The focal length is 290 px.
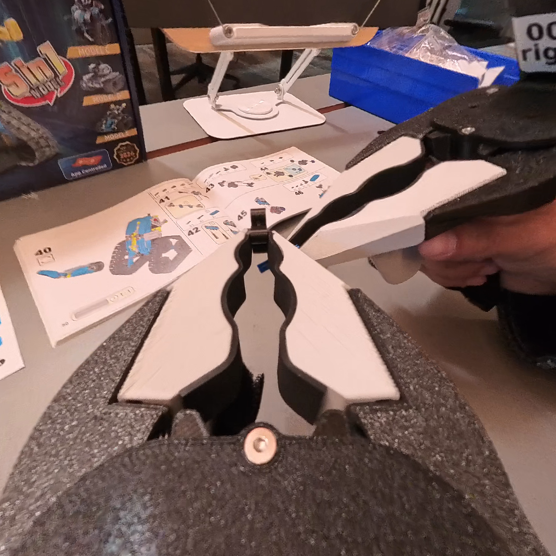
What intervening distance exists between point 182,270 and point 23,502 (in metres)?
0.211

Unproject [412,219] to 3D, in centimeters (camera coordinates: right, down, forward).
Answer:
(5.7, -2.6, 12.4)

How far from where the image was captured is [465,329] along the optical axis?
0.839ft

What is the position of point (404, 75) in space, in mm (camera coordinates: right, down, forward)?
(211, -343, 468)

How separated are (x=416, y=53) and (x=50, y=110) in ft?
1.897

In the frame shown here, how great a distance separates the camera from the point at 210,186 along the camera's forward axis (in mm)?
329

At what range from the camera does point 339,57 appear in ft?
1.741

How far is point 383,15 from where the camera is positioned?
40.9cm

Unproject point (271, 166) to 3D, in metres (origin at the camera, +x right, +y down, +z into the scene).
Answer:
(-0.011, -0.155, 0.383)

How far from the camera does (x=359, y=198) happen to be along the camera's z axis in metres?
0.151

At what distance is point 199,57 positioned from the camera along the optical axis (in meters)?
2.081

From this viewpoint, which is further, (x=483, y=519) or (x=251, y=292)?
(x=251, y=292)

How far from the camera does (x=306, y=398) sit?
74 mm

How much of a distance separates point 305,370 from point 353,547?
0.106 ft

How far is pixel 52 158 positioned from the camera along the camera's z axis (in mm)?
286

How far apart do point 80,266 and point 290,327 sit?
24.2cm

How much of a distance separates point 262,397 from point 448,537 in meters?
0.163

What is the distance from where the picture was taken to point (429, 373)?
72 mm

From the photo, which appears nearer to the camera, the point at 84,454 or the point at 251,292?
the point at 84,454
